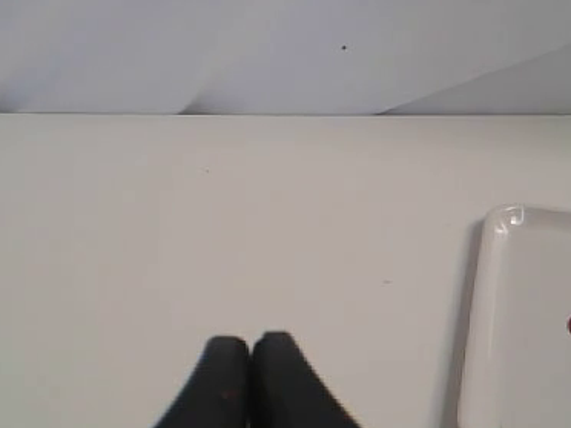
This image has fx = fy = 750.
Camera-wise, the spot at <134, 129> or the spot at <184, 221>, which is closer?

the spot at <184, 221>

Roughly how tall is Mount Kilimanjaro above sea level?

Mount Kilimanjaro is about 5,895 metres tall.

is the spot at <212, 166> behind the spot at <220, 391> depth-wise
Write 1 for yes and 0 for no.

1

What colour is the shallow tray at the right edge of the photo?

The tray is white.

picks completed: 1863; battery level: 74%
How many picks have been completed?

1863 picks

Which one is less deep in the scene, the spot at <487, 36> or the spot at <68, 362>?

the spot at <68, 362>

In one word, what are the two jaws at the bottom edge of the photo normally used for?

Gripping

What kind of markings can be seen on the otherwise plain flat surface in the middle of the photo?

It has a few tiny dark specks on it.

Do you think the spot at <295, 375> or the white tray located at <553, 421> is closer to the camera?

the spot at <295, 375>

